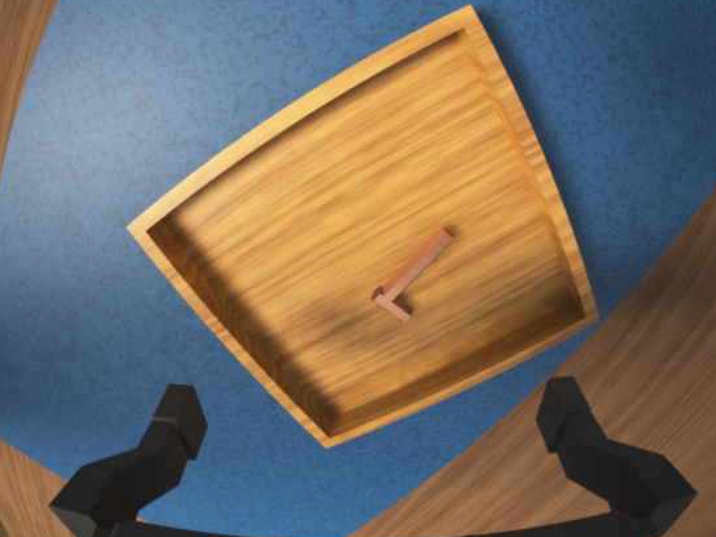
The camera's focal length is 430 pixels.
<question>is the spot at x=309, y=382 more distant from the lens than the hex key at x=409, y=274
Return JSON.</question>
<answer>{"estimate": true}</answer>
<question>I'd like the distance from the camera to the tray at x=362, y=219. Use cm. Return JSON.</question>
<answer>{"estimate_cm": 15.8}</answer>
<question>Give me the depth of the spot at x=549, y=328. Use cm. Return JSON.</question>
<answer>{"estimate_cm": 17.1}</answer>
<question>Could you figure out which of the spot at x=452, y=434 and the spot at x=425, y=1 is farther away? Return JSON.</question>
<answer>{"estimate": "spot at x=452, y=434"}</answer>
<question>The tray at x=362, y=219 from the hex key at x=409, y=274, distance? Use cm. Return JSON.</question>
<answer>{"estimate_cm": 2.7}</answer>
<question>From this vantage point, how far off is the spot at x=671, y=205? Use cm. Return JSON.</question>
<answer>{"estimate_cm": 15.7}</answer>
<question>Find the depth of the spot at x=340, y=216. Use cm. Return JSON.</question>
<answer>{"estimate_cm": 15.7}</answer>
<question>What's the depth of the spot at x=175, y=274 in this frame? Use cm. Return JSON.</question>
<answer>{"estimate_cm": 15.2}</answer>
